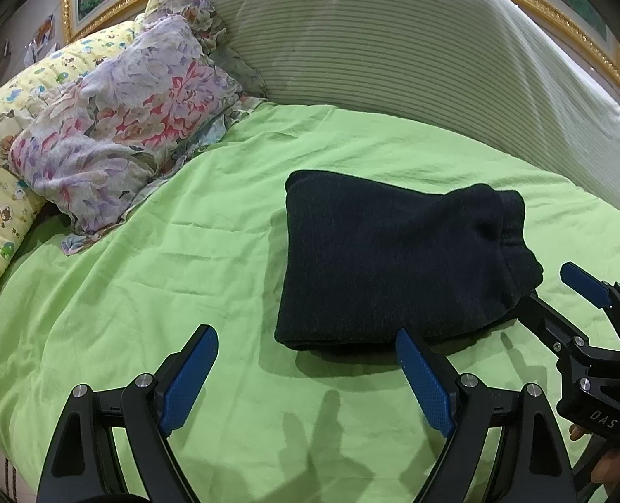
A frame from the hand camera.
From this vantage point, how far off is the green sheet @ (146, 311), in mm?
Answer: approx. 197 mm
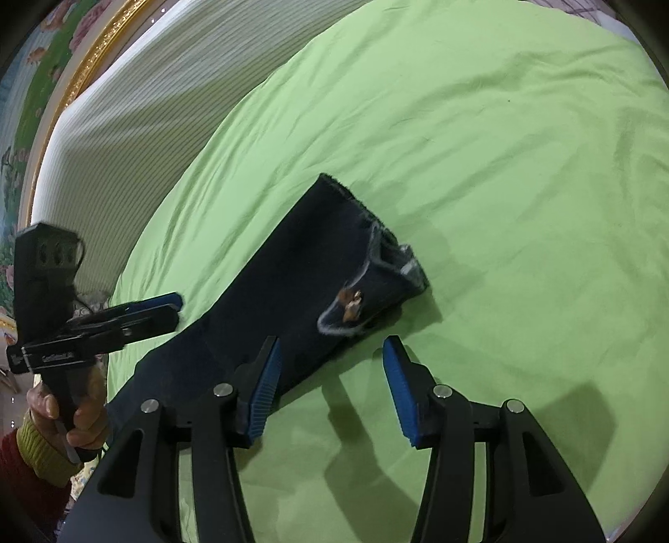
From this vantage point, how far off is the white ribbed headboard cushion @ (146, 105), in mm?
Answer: approx. 289 mm
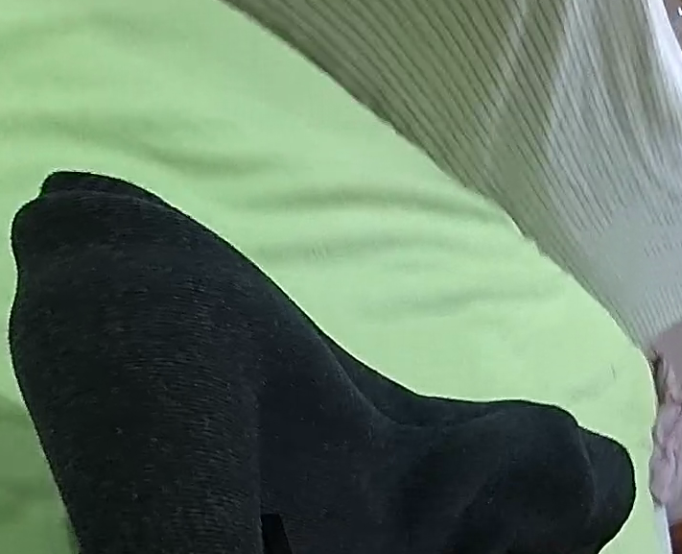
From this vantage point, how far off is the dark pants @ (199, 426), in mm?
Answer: approx. 97 mm
